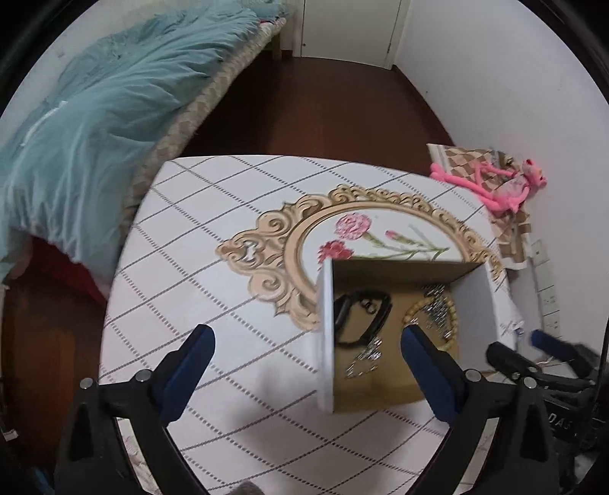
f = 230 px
Input: Distance from camera to pixel (137, 151) minus distance to pixel (246, 399): what is it?
Output: 6.1 cm
Input: Which is closer to the camera if you compare pixel (222, 262) and pixel (340, 357)?
Output: pixel (340, 357)
Input: I'm trying to tell which is farther from the camera, pixel (239, 322) or pixel (289, 99).
Output: pixel (289, 99)
Input: Quick one: depth of pixel (434, 294)?
Output: 24.1 cm
